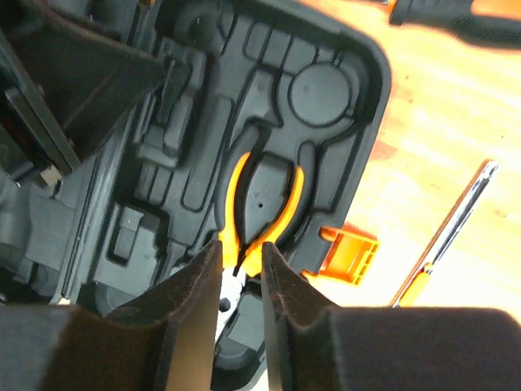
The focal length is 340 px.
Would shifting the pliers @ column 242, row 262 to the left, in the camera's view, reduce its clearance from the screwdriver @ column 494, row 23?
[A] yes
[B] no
B

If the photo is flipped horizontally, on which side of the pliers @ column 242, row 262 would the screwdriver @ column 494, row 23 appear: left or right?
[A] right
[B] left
B

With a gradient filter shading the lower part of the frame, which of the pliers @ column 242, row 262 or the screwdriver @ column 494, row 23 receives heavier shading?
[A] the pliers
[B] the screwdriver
A

